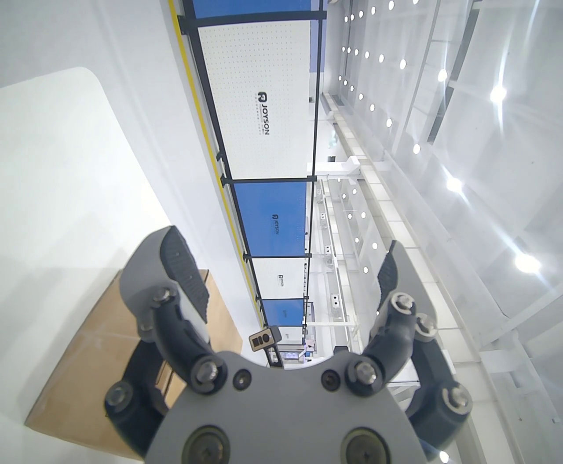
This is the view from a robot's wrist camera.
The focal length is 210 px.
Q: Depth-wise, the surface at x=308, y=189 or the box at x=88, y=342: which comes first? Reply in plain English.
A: Between the surface at x=308, y=189 and the box at x=88, y=342, the lens is nearest to the box at x=88, y=342.
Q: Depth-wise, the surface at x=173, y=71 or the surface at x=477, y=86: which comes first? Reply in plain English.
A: Between the surface at x=173, y=71 and the surface at x=477, y=86, the lens is nearest to the surface at x=173, y=71.
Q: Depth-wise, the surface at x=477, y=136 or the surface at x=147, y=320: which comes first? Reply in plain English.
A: Between the surface at x=477, y=136 and the surface at x=147, y=320, the lens is nearest to the surface at x=147, y=320.
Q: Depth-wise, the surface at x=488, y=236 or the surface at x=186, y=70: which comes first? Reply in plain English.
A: Between the surface at x=488, y=236 and the surface at x=186, y=70, the lens is nearest to the surface at x=186, y=70.
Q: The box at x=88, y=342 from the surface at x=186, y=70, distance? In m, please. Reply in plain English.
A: Going straight from the box at x=88, y=342 to the surface at x=186, y=70 covers 2.24 m.
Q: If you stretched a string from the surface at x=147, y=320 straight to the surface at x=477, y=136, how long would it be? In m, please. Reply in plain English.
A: The surface at x=477, y=136 lies at a distance from the surface at x=147, y=320 of about 7.29 m.
